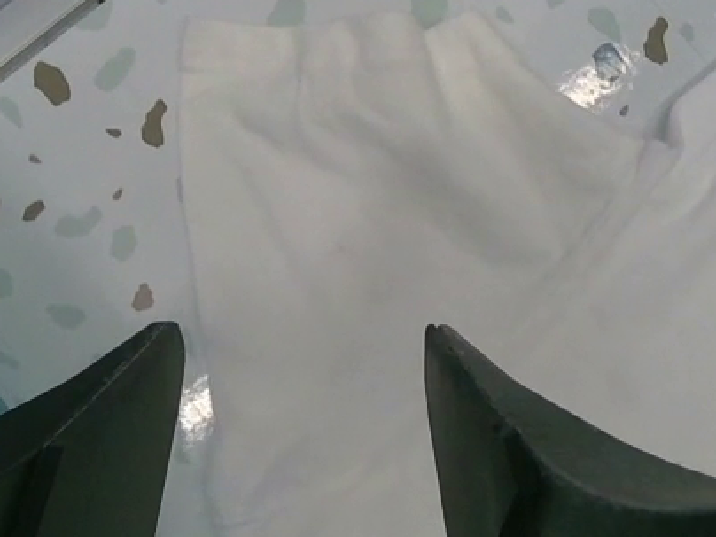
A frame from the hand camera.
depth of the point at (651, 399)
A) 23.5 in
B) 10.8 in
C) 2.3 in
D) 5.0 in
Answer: B) 10.8 in
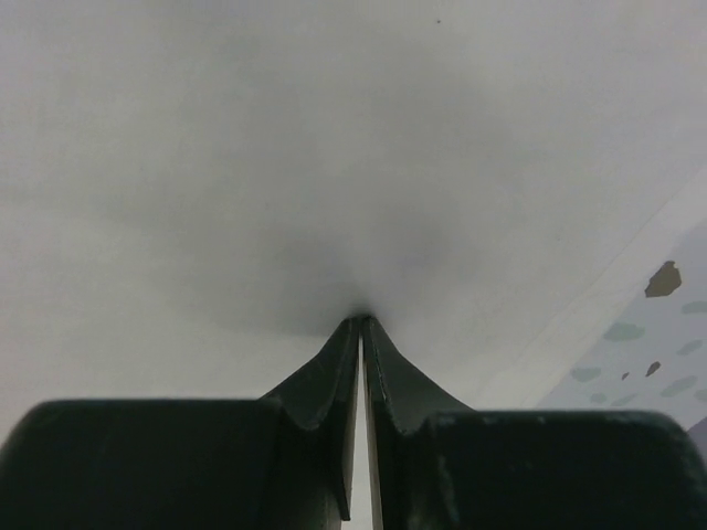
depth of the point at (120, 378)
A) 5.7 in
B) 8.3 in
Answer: A) 5.7 in
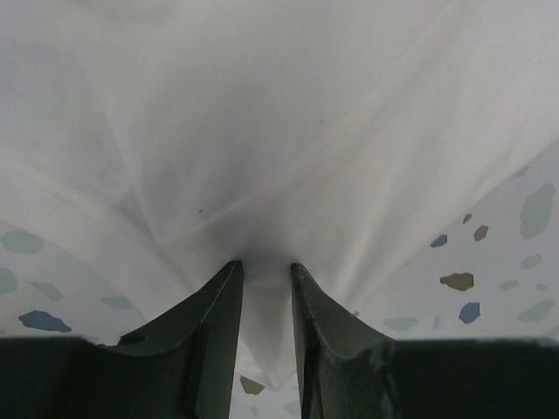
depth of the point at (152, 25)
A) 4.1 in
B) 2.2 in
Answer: A) 4.1 in
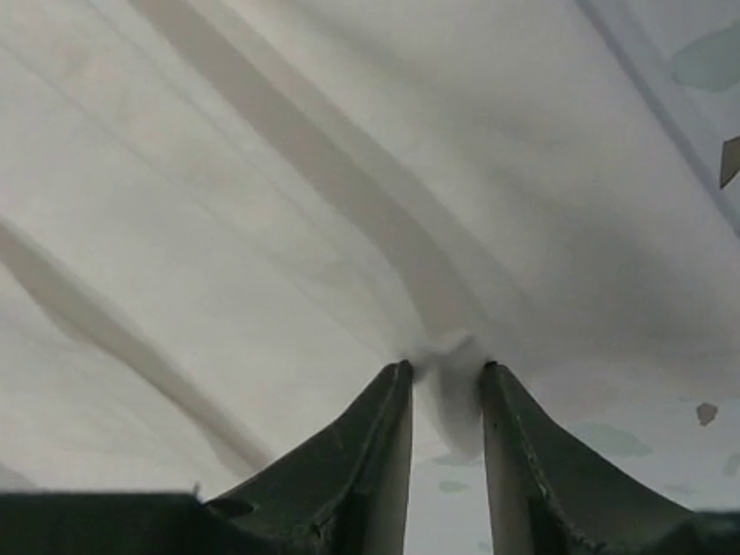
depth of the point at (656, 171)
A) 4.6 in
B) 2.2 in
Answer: A) 4.6 in
